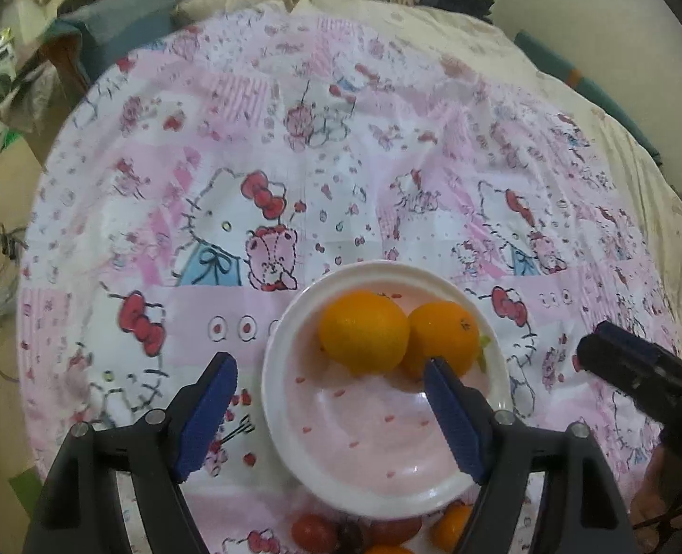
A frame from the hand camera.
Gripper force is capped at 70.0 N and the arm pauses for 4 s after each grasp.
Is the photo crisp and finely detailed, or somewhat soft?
It's somewhat soft, with fine details smeared.
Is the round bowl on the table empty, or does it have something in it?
It has two round orange fruits in it, with plenty of room left over.
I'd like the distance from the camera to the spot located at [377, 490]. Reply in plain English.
15.9 cm, roughly.
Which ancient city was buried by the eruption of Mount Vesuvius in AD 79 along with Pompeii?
Herculaneum
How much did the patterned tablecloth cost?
The photo can't tell us what the tablecloth cost.
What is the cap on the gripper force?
70.0 N
